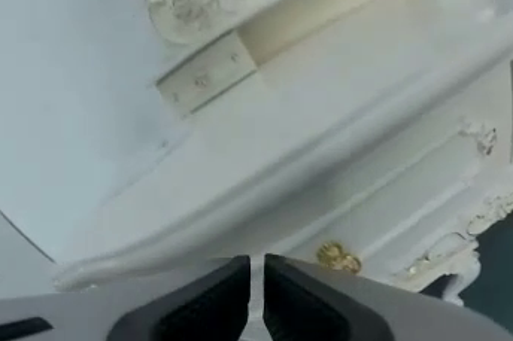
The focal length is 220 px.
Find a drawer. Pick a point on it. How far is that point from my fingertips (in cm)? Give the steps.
Where the fingertips would meet: pixel (243, 249), depth ~ 10.7 cm
Drawer: pixel (222, 63), depth ~ 35.7 cm
Forward = object depth - fingertip depth = 35.7 - 10.7 = 25.0 cm
Right of the fingertips ~ -5.0 cm
Down from the fingertips ~ -18.8 cm
Distance = sqrt(forward**2 + right**2 + down**2) = sqrt(25.0**2 + (-5.0)**2 + (-18.8)**2) = 31.7 cm
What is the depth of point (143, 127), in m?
0.561
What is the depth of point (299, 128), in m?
0.136
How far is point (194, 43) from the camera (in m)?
0.445
